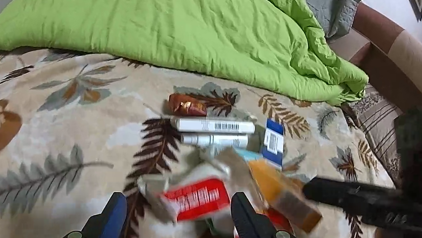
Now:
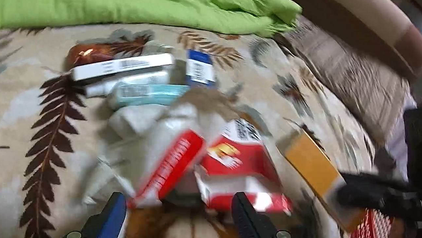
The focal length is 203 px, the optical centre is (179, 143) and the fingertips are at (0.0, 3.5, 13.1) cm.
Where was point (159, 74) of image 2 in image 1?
[242, 138]
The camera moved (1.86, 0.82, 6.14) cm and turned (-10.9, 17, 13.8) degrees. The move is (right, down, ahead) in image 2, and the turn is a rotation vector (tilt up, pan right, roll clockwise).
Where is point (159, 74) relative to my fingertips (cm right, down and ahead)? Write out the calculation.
Same point in image 1: (242, 138)
Lens distortion: too large to triangulate
Depth by eye: about 22.9 cm
Right of the camera: about -2.4 cm
Down from the camera: about -8.1 cm
Offset = (right, down, depth) - fingertips = (-2.4, -8.1, 22.9) - (0.0, 3.5, 13.1) = (-2.4, -11.6, 9.8) cm
Would closing now pinch that exact spot? no
